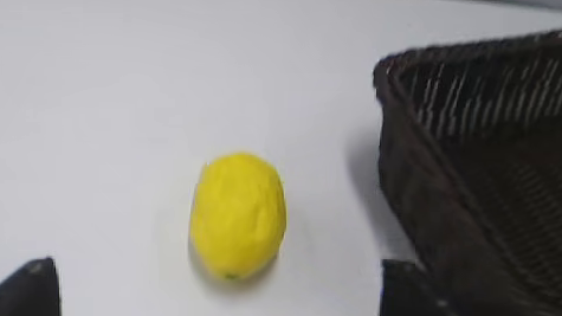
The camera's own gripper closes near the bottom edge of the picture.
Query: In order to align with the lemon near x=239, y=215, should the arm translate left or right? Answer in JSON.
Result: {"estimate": "right"}
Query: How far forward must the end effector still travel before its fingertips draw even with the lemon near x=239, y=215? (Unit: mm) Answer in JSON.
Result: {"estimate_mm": 178}
